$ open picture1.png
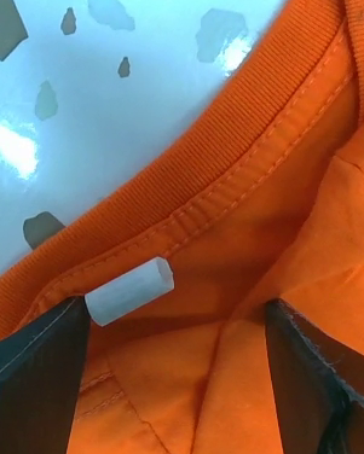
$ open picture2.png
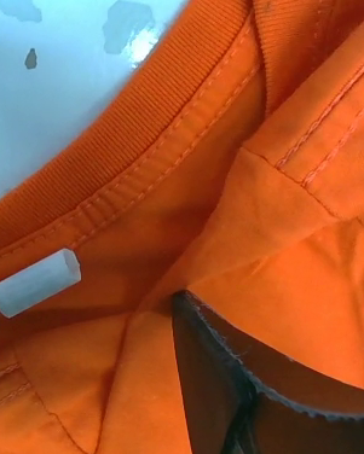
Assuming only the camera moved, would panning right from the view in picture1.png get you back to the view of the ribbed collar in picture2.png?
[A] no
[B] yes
B

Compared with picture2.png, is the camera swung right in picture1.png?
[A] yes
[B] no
B

